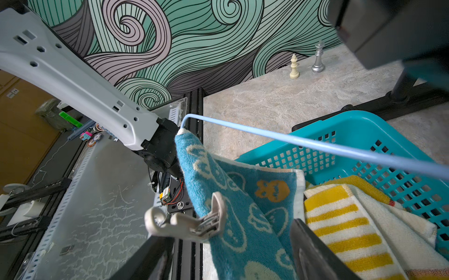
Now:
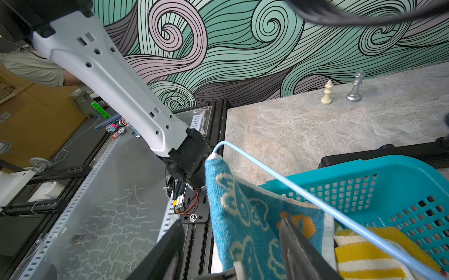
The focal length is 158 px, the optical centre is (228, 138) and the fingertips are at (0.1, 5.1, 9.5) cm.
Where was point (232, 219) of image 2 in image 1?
[206, 181]
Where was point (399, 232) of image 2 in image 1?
[359, 178]
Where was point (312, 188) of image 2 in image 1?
[281, 154]
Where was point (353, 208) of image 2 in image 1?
[321, 166]
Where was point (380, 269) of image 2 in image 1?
[339, 208]
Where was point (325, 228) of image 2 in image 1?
[297, 188]
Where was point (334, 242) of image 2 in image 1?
[303, 196]
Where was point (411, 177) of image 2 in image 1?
[362, 128]
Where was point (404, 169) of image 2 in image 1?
[356, 122]
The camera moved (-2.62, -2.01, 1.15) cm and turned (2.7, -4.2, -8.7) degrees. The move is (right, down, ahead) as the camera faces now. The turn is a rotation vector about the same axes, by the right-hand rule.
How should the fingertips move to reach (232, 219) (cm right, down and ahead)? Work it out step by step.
In image 1: (206, 181)
Lens distortion: small
With the camera's turn undone = (206, 181) rotated by (-2.7, 4.2, 8.7) degrees = (211, 186)
Disparity in y = 186 - 219 = -33 px
Pixels from centre = 186 - 138 = 48 px
Depth = (focal length · move down - pixels from centre · move ahead) / disparity = (158 · (-2.01) - 48 · 1.15) / (-33) = (-317.58 - 55.2) / (-33) = -372.78 / (-33) = 11.3 cm
Right of the camera ≈ 0.3 cm
Down from the camera ≈ 5.4 cm
From the fingertips = (right, down, depth) - fingertips = (0.3, 5.4, 11.3) - (0.1, 5.1, 9.5) = (0.2, 0.3, 1.8) cm
Is that point where the fingertips would close? maybe
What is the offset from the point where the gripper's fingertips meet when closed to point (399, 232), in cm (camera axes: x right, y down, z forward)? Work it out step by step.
In image 1: (359, 178)
Lens distortion: small
With the camera's turn undone = (359, 178) rotated by (-2.7, 4.2, 8.7) degrees = (373, 211)
Disparity in x = 373 - 399 = -26 px
Pixels from centre = 373 - 228 = 145 px
Depth = (focal length · move right - pixels from centre · move ahead) / disparity = (158 · (-2.62) - 145 · 1.15) / (-26) = (-413.96 - 166.75) / (-26) = -580.71 / (-26) = 22.3 cm
Right of the camera ≈ 24.3 cm
Down from the camera ≈ 12.6 cm
From the fingertips = (right, down, depth) - fingertips = (24.3, 12.6, 22.3) - (0.1, 5.1, 9.5) = (24.2, 7.5, 12.8) cm
Is that point where the fingertips would close? no
